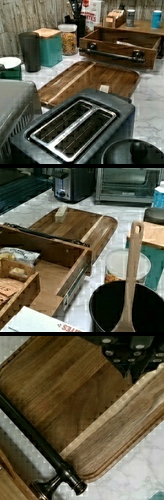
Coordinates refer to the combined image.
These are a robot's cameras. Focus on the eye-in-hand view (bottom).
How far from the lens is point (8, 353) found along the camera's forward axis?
0.46m

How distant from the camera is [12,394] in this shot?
445mm

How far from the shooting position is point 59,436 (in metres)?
0.43

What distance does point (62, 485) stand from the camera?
1.398ft

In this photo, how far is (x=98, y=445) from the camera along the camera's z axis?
0.42 metres

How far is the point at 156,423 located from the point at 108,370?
5.65 inches

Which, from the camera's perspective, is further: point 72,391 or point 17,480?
point 72,391

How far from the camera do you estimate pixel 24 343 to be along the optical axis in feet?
1.50

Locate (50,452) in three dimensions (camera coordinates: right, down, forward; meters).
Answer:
(-0.053, 0.056, 0.360)

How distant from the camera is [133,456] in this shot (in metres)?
0.43

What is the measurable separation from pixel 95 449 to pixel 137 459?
3.38 inches

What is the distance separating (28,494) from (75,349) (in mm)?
290

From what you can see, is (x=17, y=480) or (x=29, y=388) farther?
(x=29, y=388)

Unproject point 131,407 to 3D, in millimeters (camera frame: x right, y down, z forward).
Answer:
(98, -21, 424)

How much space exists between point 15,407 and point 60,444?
0.363 feet

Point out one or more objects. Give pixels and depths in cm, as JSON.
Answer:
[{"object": "long dark bar handle", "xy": [21, 425], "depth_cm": 36.8}, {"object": "dark serving tray", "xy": [77, 397], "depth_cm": 43.5}]

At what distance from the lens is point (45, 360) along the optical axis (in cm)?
44.8

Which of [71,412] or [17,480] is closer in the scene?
[17,480]
